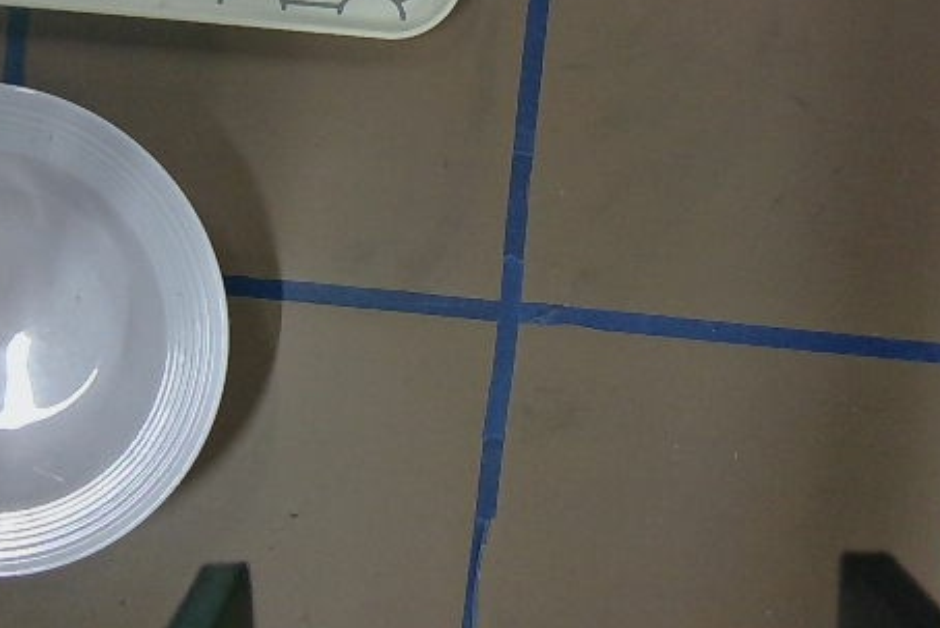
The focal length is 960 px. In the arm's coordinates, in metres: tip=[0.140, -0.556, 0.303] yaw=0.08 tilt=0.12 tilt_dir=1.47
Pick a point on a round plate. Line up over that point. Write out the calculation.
Round plate: at (38, 403)
Spot straight below the gripper: (482, 355)
Offset right in the image ≈ -0.213 m
Offset up in the image ≈ -0.018 m
Image right, in the arm's axes = (cos(yaw), sin(yaw)) = (cos(0.08), sin(0.08)) = (0.997, 0.080)
Image up, in the arm's axes = (-sin(yaw), cos(yaw)) = (-0.080, 0.997)
Move = offset right · image right + offset up · image up = -0.213 · (0.997, 0.080) + (-0.018) · (-0.080, 0.997) = (-0.211, -0.035) m
New position = tip + move = (0.140, -0.556) + (-0.211, -0.035) = (-0.071, -0.591) m
Length of the move = √((-0.211)² + (-0.035)²) = 0.214 m
Lined up already (within 0.02 m)? 0.214 ≥ 0.02, so no
